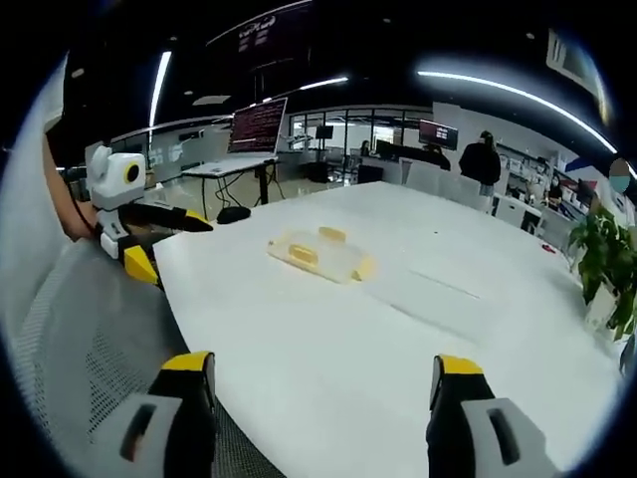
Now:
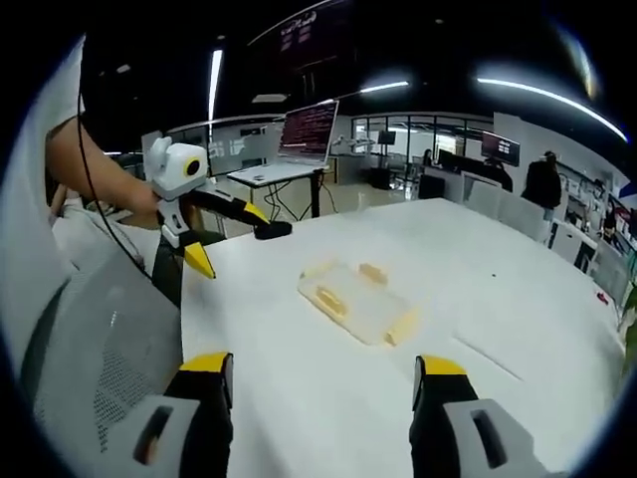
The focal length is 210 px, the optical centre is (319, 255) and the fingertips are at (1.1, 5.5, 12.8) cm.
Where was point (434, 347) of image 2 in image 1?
[396, 280]
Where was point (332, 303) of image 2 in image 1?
[304, 254]
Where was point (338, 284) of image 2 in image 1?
[304, 245]
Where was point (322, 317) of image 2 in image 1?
[294, 269]
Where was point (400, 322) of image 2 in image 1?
[363, 265]
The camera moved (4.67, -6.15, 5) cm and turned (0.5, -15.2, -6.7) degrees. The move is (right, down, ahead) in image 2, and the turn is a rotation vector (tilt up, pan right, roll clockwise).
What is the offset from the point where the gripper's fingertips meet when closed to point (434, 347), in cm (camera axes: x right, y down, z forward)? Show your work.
Match in image 1: (396, 280)
Lens distortion: too large to triangulate
Depth ≈ 23.2 cm
Right of the camera ≈ 15.4 cm
Down from the camera ≈ 12.3 cm
From the fingertips = (right, down, depth) - fingertips = (15.4, 12.3, 23.2) - (1.1, 5.5, 12.8) = (14.3, 6.8, 10.4) cm
Would the fingertips close on that exact spot? no
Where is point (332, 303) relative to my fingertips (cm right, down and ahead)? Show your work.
Match in image 1: (304, 254)
Lens distortion: small
With the camera's turn undone = (304, 254) rotated by (-0.5, 15.2, 6.7) degrees = (360, 257)
Disparity in y = 257 - 303 = -46 px
Pixels from centre = 257 - 255 = 2 px
Depth = (focal length * move down - pixels from centre * move ahead) / disparity = (210 * (-6.15) - 2 * 5) / (-46) = (-1291.5 - 10) / (-46) = -1301.5 / (-46) = 28.3 cm
Right of the camera = (x - centre x) * depth / focal length = (332 - 319) * 28.3 / 210 = 1.8 cm
Down from the camera = (y - centre y) * depth / focal length = (303 - 255) * 28.3 / 210 = 6.5 cm
From the fingertips = (right, down, depth) - fingertips = (1.8, 6.5, 28.3) - (1.1, 5.5, 12.8) = (0.7, 1.0, 15.5) cm
Would the fingertips close on that exact spot? no
